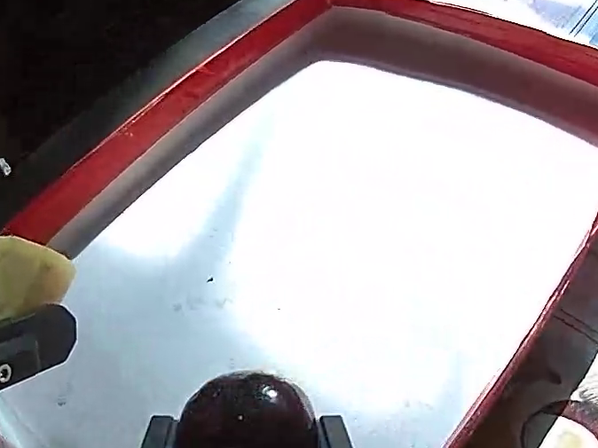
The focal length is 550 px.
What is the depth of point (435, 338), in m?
0.18
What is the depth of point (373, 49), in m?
0.28
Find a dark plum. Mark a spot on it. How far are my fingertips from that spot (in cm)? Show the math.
Where the fingertips would meet: at (246, 447), depth: about 12.9 cm
Dark plum: at (246, 430), depth: about 11.6 cm
Forward = object depth - fingertip depth = 11.6 - 12.9 = -1.3 cm
Right of the fingertips: about 0.0 cm
Down from the fingertips: about -0.8 cm
Distance = sqrt(forward^2 + right^2 + down^2) = sqrt((-1.3)^2 + 0.0^2 + (-0.8)^2) = 1.5 cm
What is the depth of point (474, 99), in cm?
24.0
